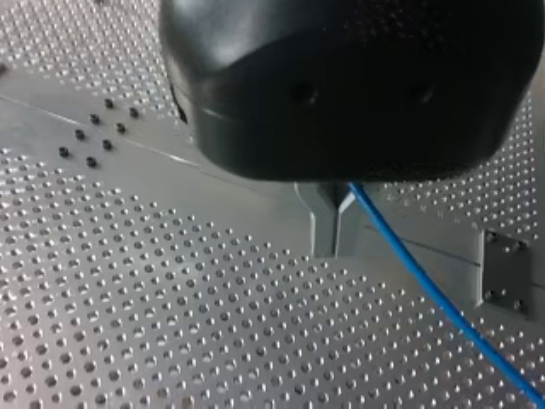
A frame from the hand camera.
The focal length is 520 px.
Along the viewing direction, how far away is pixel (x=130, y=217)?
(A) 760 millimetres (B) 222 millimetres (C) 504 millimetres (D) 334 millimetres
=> (C)
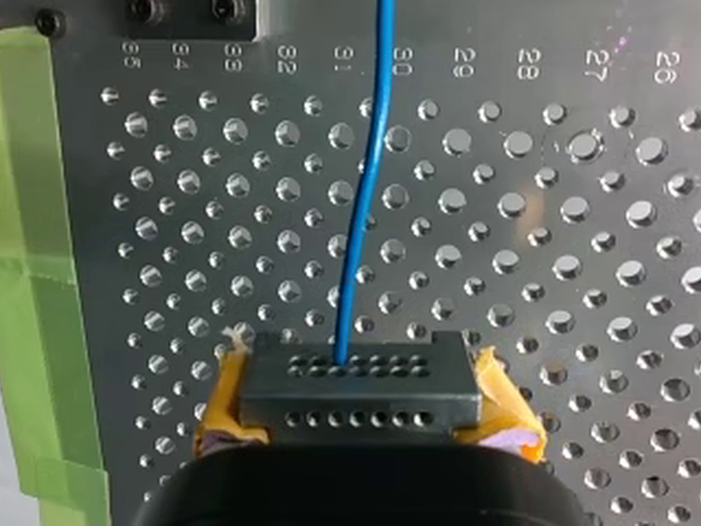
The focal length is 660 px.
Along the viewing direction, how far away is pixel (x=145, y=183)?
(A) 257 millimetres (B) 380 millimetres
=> (A)
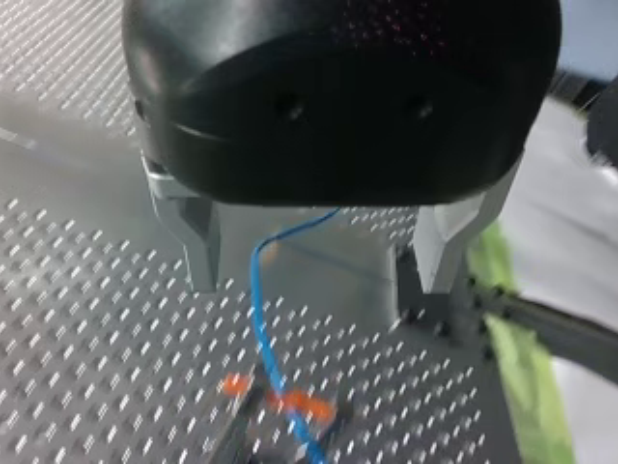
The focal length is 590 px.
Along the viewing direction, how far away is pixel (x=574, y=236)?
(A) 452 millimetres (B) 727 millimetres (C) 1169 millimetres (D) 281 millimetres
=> (B)
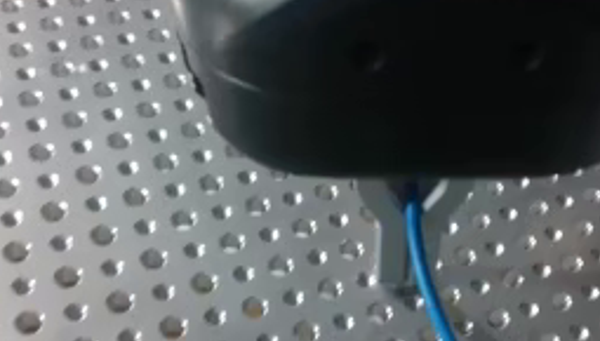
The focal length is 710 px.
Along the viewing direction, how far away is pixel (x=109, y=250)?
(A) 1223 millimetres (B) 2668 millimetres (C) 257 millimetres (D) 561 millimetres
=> (C)
